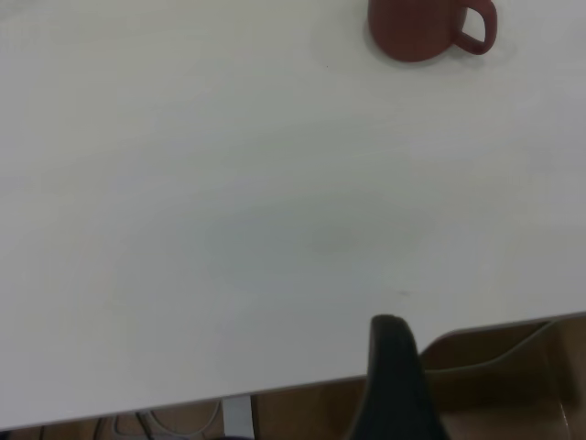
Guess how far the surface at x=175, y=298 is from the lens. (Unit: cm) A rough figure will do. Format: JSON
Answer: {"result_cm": 48}
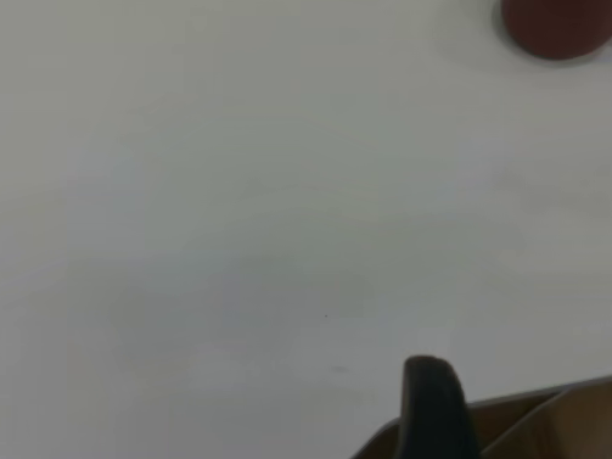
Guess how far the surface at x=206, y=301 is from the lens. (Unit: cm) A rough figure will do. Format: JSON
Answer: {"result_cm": 48}
